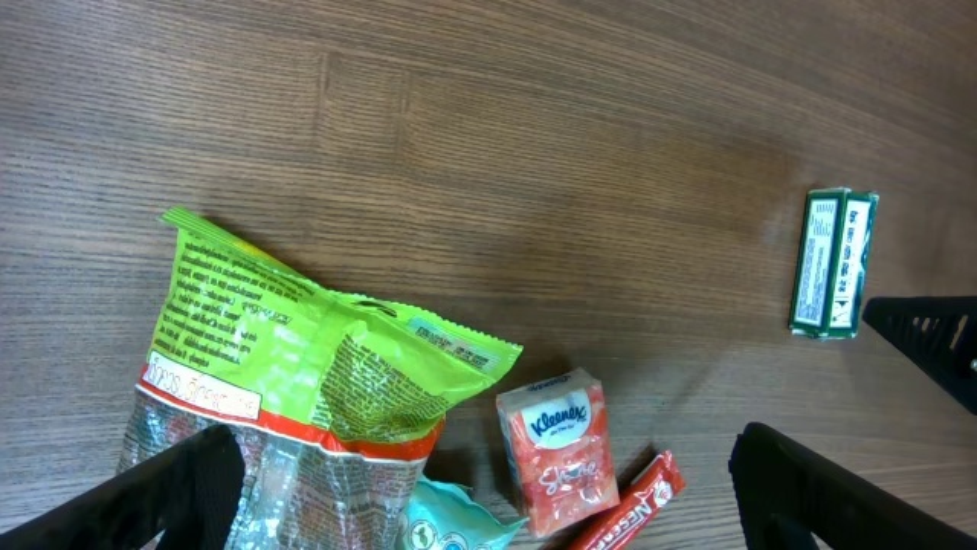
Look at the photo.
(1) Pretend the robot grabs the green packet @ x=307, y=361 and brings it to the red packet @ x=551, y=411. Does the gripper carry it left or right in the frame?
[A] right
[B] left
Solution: [A] right
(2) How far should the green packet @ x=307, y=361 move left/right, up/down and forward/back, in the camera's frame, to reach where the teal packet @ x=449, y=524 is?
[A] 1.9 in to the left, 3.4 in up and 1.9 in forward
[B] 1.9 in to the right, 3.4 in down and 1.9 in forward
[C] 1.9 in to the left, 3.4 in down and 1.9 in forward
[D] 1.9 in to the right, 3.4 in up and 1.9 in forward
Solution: [B] 1.9 in to the right, 3.4 in down and 1.9 in forward
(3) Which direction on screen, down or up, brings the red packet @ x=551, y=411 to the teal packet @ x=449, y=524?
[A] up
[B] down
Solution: [B] down
